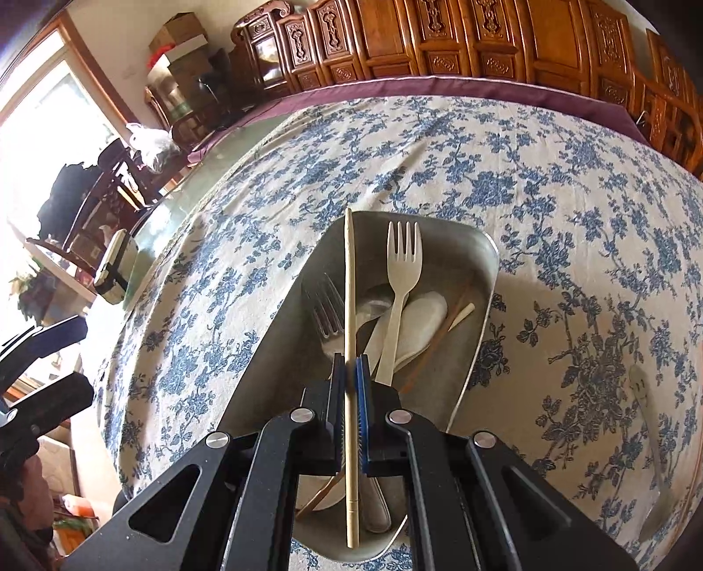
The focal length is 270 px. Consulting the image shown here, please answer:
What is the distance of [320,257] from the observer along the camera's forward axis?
18.8cm

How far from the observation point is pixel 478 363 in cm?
16.4

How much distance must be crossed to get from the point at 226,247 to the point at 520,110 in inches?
20.08

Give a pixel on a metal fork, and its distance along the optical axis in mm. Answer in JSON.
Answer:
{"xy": [327, 310], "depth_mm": 182}

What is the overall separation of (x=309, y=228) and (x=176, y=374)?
8.68 inches

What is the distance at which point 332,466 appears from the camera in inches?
2.54

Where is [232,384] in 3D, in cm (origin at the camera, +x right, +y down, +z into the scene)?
(-10.5, 7.8, 21.6)

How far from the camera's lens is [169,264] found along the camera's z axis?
36.8 centimetres

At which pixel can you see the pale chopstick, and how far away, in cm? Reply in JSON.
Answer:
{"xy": [349, 281], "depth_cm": 15.1}

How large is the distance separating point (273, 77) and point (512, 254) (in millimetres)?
1626

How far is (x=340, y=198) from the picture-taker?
0.30 m

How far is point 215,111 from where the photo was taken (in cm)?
118.1

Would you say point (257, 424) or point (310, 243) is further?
point (310, 243)

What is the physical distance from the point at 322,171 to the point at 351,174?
5.0 cm

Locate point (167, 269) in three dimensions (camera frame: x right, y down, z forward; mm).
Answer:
(-293, -44, 362)

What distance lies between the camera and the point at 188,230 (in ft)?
1.24

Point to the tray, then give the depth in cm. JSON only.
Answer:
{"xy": [477, 281], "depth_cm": 18.3}

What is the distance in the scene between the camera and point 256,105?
127.9cm

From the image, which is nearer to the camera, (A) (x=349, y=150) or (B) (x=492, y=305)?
(B) (x=492, y=305)

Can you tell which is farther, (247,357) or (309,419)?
(247,357)

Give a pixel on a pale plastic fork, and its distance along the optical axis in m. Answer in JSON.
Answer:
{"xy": [398, 286], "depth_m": 0.179}

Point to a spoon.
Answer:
(650, 422)
